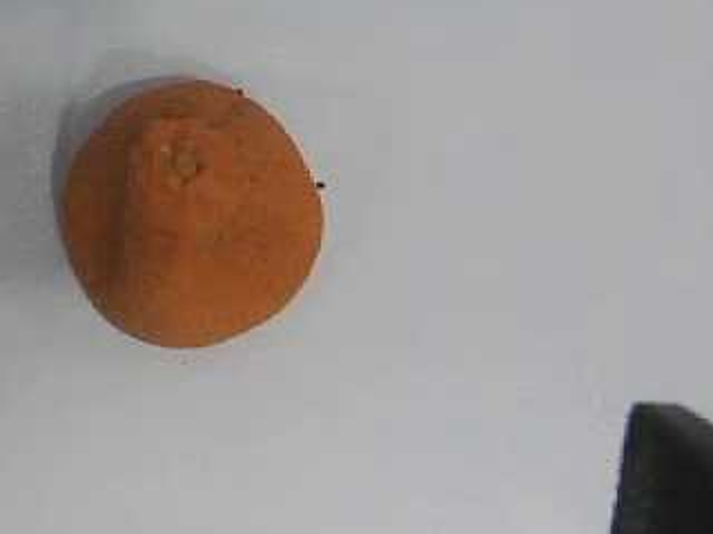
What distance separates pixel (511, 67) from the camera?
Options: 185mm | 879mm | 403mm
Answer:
403mm
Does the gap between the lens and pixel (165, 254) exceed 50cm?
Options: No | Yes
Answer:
No
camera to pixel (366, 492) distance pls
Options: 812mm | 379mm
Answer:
379mm
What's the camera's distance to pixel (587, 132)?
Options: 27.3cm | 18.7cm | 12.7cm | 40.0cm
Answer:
40.0cm
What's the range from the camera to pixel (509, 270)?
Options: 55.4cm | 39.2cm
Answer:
39.2cm
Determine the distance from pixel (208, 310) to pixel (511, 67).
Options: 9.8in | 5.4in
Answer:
5.4in
